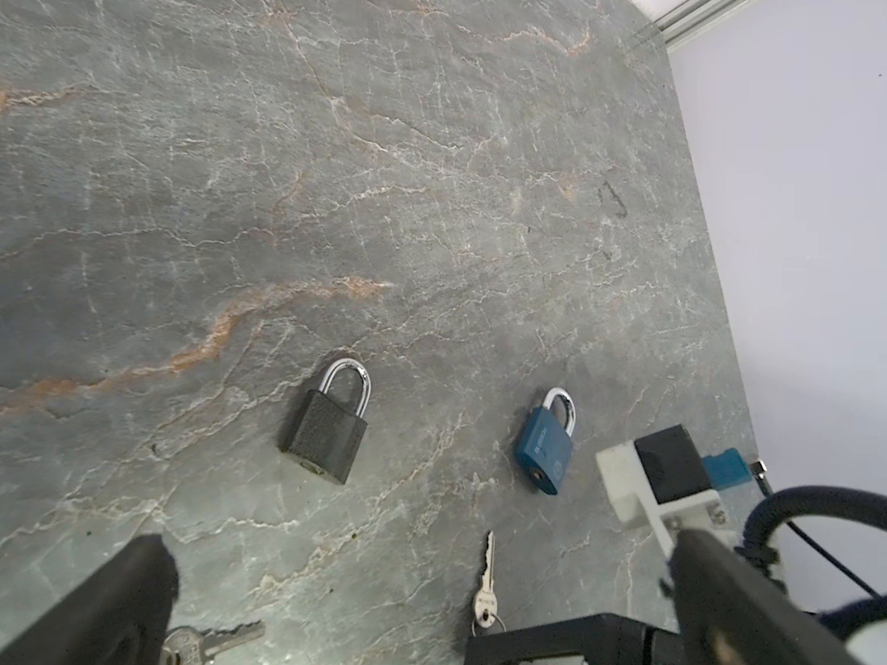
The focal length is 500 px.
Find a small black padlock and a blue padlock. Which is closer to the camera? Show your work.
Small black padlock: pixel (330, 427), depth ≈ 22.1 cm
Blue padlock: pixel (543, 448), depth ≈ 30.8 cm
Depths: 22.1 < 30.8
Closer: small black padlock
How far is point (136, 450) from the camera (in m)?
0.18
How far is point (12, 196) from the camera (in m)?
0.18
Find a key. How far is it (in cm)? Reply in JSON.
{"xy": [484, 604], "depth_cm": 26.7}
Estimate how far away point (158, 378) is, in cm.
19.4
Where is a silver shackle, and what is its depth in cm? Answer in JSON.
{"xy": [344, 362], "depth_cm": 24.0}
